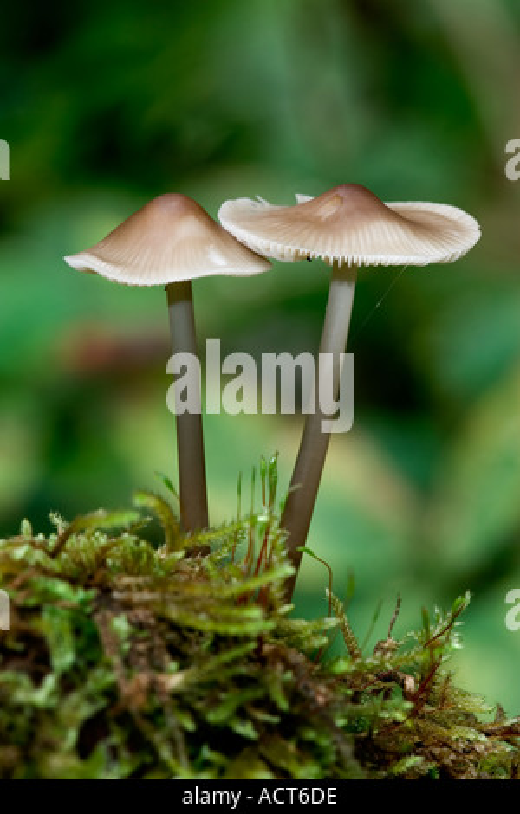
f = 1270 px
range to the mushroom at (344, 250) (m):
0.14
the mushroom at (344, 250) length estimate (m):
0.05
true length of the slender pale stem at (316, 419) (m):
0.04
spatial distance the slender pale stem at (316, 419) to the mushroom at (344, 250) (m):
0.02
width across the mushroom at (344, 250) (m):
0.03
